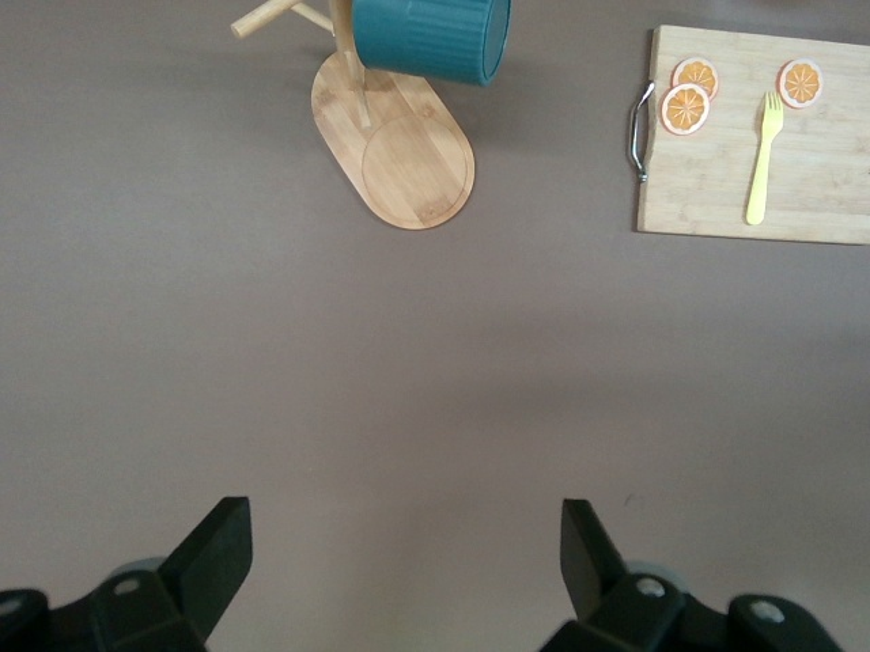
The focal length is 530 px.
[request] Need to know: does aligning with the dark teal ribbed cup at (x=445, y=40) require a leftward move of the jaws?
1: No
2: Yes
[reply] 1
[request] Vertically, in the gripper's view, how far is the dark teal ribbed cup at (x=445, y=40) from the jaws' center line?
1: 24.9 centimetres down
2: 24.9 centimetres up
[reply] 2
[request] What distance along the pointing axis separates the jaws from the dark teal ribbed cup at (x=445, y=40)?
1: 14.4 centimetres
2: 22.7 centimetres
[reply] 2
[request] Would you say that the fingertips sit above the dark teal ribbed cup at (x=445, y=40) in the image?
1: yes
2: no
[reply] 2
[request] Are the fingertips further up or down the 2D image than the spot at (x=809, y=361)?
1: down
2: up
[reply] 1
